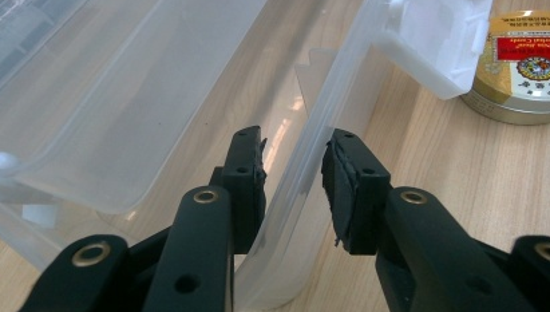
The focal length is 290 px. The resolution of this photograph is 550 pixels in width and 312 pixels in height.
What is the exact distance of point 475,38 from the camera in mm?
129

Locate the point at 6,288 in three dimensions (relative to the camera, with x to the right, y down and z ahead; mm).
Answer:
(-190, 94, 203)

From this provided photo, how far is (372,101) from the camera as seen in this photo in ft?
0.652

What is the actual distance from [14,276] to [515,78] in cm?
34.8

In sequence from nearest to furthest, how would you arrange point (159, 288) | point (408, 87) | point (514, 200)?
point (159, 288) → point (514, 200) → point (408, 87)

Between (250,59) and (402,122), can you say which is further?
(250,59)

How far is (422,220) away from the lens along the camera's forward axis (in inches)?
2.60

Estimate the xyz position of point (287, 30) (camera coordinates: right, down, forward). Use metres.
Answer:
(0.011, -0.112, 0.258)

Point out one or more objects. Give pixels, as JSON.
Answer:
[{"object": "tray wall", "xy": [304, 145]}]

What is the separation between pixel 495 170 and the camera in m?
0.162

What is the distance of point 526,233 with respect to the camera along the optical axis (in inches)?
5.72

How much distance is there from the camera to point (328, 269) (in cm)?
15.9

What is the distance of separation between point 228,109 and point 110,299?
18.6 centimetres

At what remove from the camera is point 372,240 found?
0.271 feet

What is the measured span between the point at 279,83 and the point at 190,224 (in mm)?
182

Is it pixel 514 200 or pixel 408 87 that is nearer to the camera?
pixel 514 200

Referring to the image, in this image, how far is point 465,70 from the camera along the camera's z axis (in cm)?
12.1

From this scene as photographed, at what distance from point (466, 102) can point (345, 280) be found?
0.134 metres
